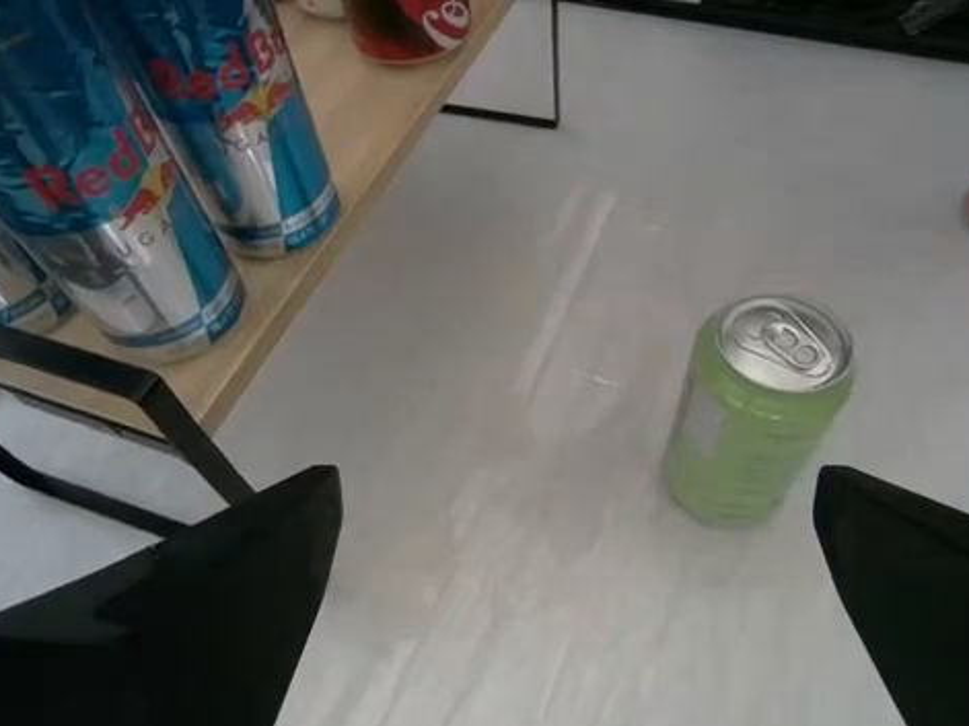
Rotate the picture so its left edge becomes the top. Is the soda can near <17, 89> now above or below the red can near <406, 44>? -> Above
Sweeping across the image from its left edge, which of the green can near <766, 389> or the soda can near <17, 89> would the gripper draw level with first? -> The soda can
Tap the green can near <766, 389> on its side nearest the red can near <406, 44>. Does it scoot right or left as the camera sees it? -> Right
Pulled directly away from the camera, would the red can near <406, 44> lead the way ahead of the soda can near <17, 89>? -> Yes
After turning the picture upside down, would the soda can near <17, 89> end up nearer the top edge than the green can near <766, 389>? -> No
